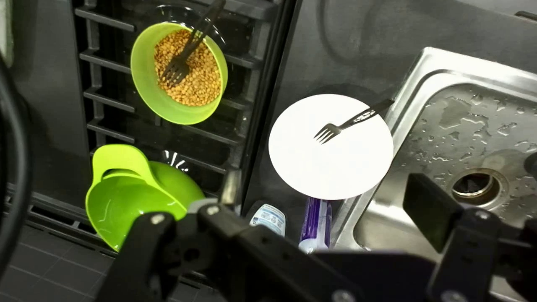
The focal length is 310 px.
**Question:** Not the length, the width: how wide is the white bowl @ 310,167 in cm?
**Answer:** 18.0 centimeters.

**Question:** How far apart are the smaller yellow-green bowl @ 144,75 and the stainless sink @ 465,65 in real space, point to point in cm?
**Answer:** 42.4 centimeters.

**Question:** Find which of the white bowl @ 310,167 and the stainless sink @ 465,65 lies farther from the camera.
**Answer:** The white bowl.

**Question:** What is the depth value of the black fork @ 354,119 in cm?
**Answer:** 43.0 centimeters.

